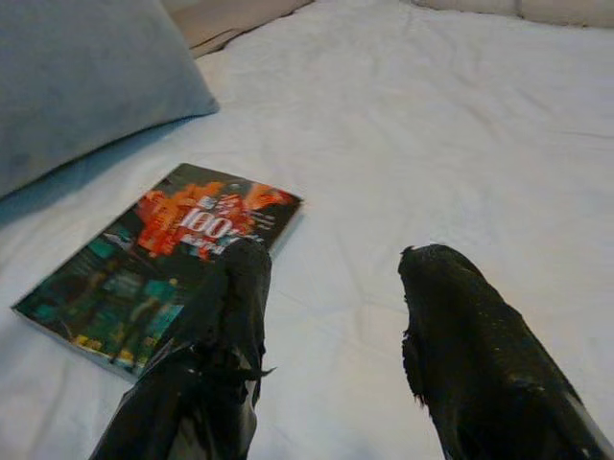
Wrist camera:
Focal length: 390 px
Operator: Work out how far pixel (63, 219) is from the camera's viewpoint.
[A] 0.355 meters
[B] 0.242 meters
Robot: A
Operator: Pixel (258, 199) and pixel (158, 78): which one is nearer to the camera?
[A] pixel (158, 78)
[B] pixel (258, 199)
Robot: B
Operator: Say the depth of pixel (335, 253).
[A] 0.341 meters
[B] 0.234 meters
Robot: A
Operator: For this image, determine the depth of pixel (550, 17).
[A] 0.457 meters
[B] 1.618 meters
[C] 0.859 meters
Robot: C
Operator: Report the depth value at pixel (107, 104).
[A] 0.215 meters
[B] 0.122 meters
[C] 0.381 meters
[D] 0.673 meters
Robot: C
Operator: depth of pixel (20, 94)
[A] 0.177 meters
[B] 0.054 meters
[C] 0.319 meters
[D] 0.098 meters
Robot: C
Operator: Distance from pixel (107, 104) to pixel (335, 253)?
[A] 0.461 meters
[B] 0.796 meters
[C] 0.267 meters
Robot: C
